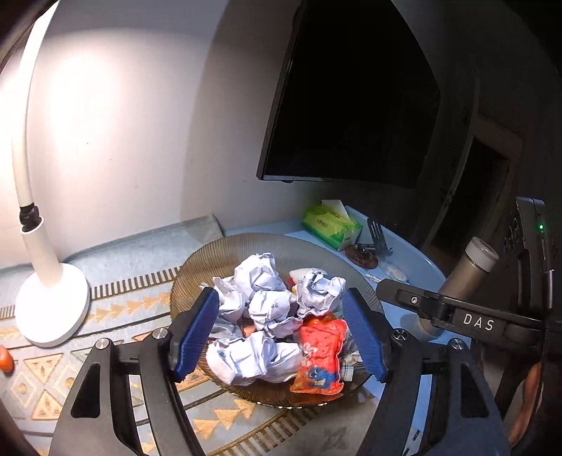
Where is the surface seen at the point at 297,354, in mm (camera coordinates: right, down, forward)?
(20, 128, 201)

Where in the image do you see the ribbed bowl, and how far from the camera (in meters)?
(211, 260), 0.294 meters

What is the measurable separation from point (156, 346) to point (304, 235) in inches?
19.53

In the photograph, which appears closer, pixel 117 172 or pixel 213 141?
pixel 117 172

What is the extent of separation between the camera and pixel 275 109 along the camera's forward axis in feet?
0.906

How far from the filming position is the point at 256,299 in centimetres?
21.4

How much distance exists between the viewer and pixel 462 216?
4.927ft

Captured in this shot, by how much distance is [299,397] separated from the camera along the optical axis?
0.168 meters

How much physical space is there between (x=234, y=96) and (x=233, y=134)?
7.3cm

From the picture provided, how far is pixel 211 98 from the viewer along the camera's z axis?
29.6 cm

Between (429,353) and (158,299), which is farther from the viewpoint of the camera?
(158,299)

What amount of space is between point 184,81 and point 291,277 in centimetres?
35.3

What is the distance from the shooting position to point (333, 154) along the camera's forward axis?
1.279 feet

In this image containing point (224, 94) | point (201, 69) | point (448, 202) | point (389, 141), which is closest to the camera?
point (201, 69)

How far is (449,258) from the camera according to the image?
1675 mm

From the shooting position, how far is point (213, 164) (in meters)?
0.371

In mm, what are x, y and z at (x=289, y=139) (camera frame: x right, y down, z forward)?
(19, -147, 312)

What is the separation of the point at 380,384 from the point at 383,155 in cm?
53.5
